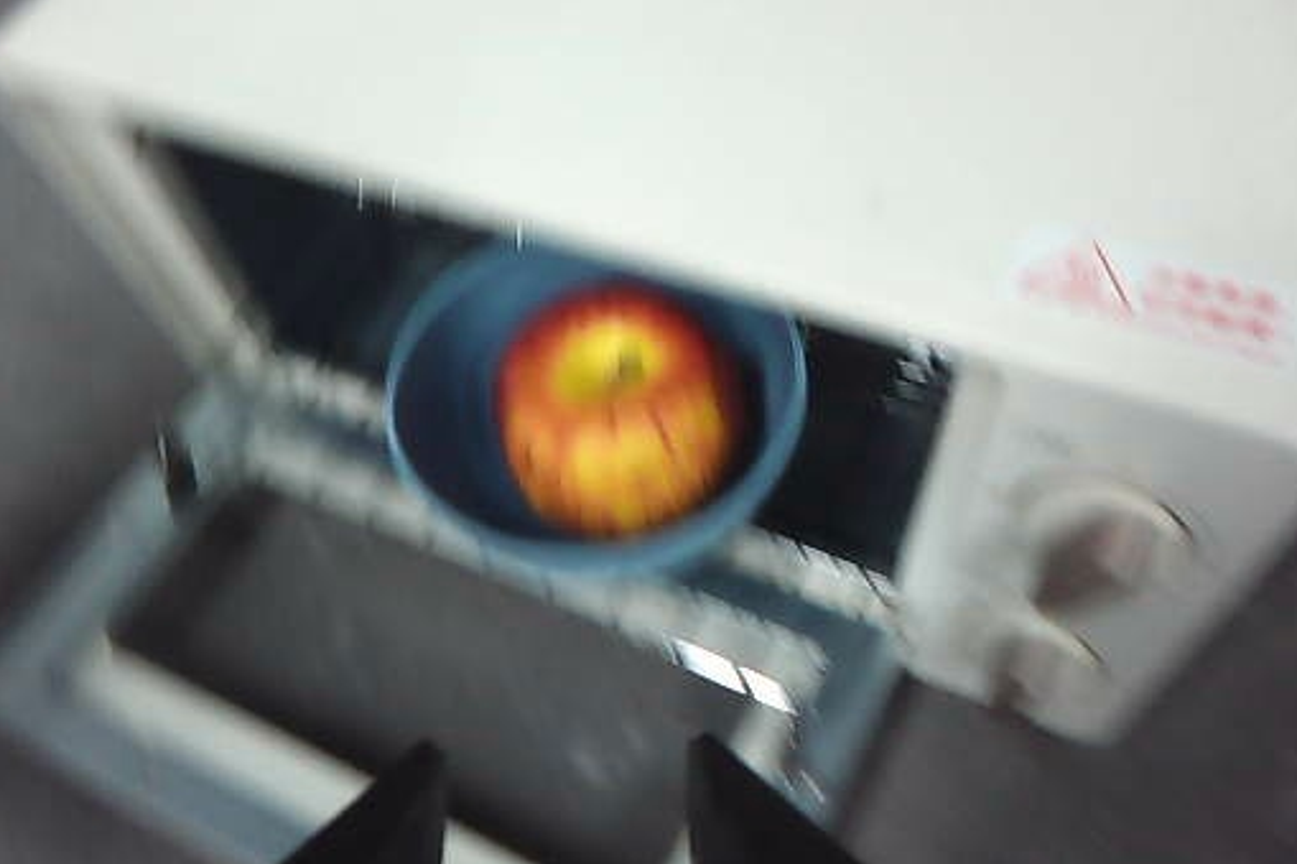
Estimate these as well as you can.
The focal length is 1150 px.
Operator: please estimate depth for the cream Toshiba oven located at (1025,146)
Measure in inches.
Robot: ~9.8 in
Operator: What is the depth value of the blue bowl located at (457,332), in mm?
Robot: ~344 mm
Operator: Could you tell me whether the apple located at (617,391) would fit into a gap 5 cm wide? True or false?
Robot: False
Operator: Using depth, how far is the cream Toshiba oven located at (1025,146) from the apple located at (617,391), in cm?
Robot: ~11.5 cm
